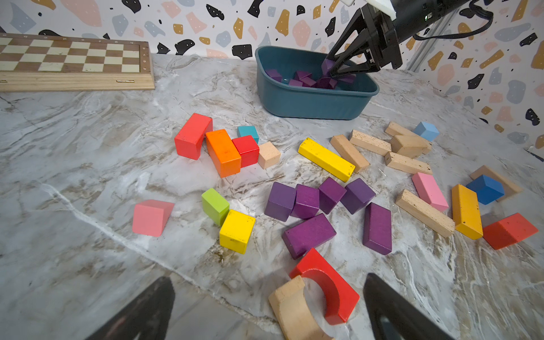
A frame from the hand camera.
Please estimate how far the yellow bar located at column 320, row 155 lies ahead of the gripper tips along its pointing axis. (Unit: centimetres) Digits only.
Answer: 22.4
you need to point at the brown-and-cream wooden chessboard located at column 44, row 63 - up or down in your camera picture?
Answer: up
Find: distance between gripper tips and the red arch block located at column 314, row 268. (Unit: centimetres) Digits only.
Answer: 10.2
How deep is the brown-and-cream wooden chessboard relative to the fingertips, in the gripper's pointing direction (centimetres)? Digits only.
Answer: 26.6
Sideways move to line up with the brown-and-cream wooden chessboard, please. (Unit: centimetres)
Answer: left 33.7
Determine if the yellow bar located at column 320, row 155 is positioned left of the end effector.
Answer: no
